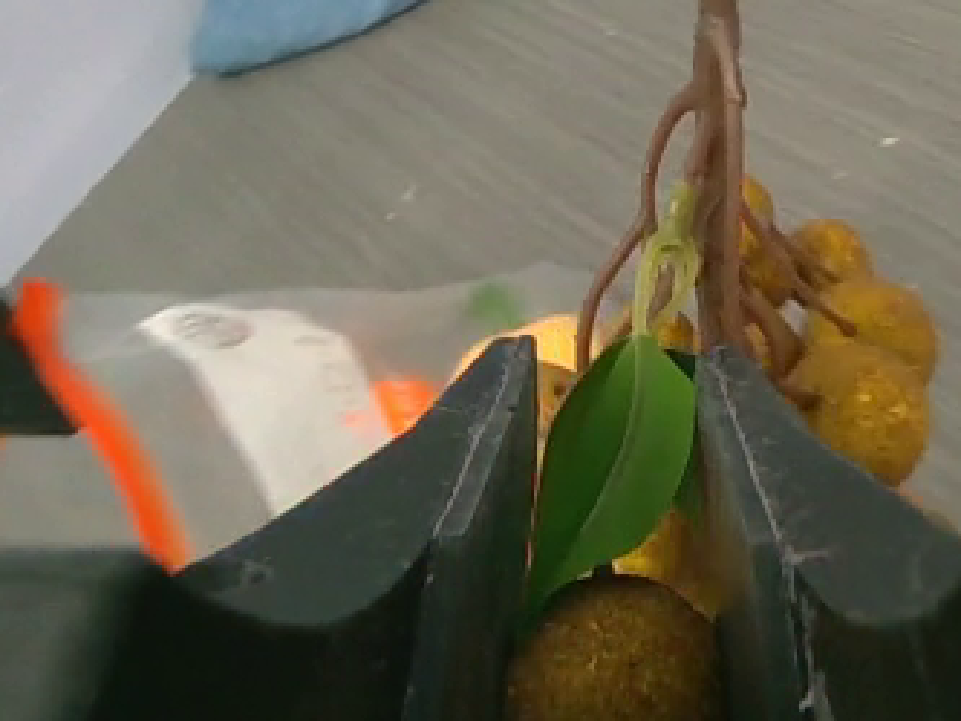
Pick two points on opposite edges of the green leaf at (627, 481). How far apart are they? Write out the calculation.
True size ≈ 1.5 cm
Endpoints: (542, 465), (676, 490)
Size in the image = √((676 - 542)² + (490 - 465)²) = 136 px
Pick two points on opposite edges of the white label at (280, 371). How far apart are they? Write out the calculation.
True size ≈ 4.5 cm
Endpoints: (220, 414), (335, 333)
Size in the image = √((335 - 220)² + (414 - 333)²) = 141 px
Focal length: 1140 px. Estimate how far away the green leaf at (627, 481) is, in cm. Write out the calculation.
Depth = focal length · true size / size in the image = 1140 · 1.5 / 136 = 12.6 cm
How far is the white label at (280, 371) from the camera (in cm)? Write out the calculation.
Depth = focal length · true size / size in the image = 1140 · 4.5 / 141 = 36.4 cm
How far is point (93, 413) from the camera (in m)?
0.336
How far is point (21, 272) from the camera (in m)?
0.771
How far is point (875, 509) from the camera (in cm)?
9.0
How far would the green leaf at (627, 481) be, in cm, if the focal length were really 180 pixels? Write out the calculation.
Depth = focal length · true size / size in the image = 180 · 1.5 / 136 = 2.0 cm
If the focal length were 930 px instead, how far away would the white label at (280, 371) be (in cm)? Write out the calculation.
Depth = focal length · true size / size in the image = 930 · 4.5 / 141 = 29.7 cm
